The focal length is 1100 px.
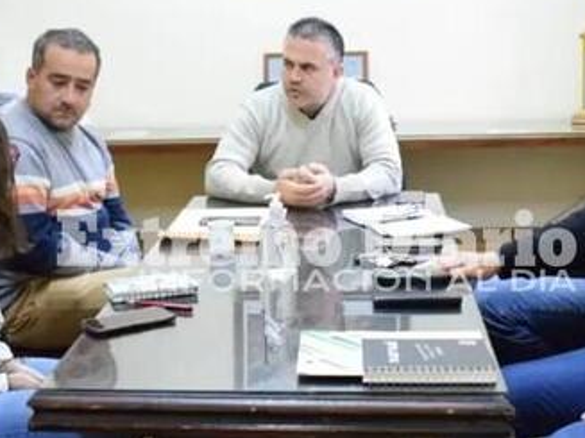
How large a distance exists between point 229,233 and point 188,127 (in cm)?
189

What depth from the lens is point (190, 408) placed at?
1.61 metres

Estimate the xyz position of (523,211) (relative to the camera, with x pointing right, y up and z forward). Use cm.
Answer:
(93, 3, 438)

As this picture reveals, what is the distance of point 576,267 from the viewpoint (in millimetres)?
2617

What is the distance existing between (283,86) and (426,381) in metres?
1.79

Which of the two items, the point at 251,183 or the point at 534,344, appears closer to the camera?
the point at 534,344

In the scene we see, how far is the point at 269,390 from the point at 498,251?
46.3 inches

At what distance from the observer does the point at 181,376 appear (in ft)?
5.60

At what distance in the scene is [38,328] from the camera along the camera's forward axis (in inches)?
101

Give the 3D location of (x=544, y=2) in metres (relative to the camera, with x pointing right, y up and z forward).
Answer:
(0.97, 0.83, 4.21)

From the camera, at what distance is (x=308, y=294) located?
6.95ft

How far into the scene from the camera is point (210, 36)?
4.33 meters

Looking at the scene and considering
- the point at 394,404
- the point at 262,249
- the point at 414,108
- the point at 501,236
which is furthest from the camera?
the point at 414,108

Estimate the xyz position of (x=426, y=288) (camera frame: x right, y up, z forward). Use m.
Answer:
(0.27, -0.14, 2.19)

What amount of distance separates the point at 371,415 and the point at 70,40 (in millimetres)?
1475

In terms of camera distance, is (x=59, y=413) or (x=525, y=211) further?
(x=525, y=211)

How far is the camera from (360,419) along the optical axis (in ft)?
5.19

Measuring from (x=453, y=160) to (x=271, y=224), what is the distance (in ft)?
6.84

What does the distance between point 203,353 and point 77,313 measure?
814 mm

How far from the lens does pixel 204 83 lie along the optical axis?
4.37m

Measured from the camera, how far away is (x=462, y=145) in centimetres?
402

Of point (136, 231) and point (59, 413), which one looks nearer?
point (59, 413)

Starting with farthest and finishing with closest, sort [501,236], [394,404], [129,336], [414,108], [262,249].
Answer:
[414,108]
[501,236]
[262,249]
[129,336]
[394,404]
